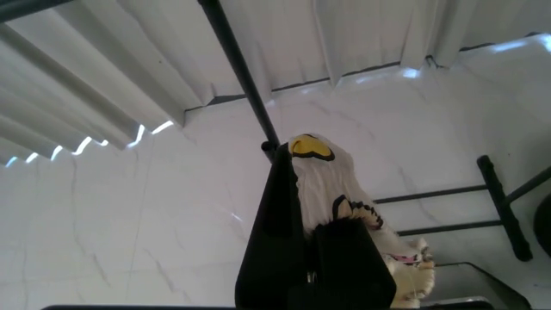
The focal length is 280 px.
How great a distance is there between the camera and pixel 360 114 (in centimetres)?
140.7

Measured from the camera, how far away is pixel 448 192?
113.6cm

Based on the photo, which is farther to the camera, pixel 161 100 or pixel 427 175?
pixel 161 100

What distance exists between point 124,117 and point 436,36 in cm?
168.7

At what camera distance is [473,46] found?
137.7 centimetres

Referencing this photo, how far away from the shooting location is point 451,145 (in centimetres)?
122.3

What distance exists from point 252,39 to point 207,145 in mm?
620

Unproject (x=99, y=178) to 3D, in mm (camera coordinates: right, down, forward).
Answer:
(-1034, 134, 1634)

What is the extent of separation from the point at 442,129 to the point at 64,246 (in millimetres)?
2012

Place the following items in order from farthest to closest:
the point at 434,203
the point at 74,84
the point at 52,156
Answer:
the point at 52,156 → the point at 74,84 → the point at 434,203

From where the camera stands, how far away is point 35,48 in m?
1.149

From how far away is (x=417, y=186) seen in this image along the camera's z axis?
1.185m

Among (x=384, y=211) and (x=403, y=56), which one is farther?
(x=403, y=56)

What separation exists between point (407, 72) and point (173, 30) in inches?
45.71

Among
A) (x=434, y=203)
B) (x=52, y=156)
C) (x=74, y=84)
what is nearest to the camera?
(x=434, y=203)

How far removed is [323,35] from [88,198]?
5.076ft

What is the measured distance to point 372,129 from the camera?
1.353 meters

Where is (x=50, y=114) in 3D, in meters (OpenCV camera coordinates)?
(-1.222, -0.228, 1.500)

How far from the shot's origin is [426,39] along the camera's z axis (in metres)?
1.267

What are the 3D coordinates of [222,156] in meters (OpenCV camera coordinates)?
(-0.278, 0.002, 1.500)

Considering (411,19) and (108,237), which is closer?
(411,19)

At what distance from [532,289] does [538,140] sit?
596mm

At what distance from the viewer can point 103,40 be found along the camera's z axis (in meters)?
1.179
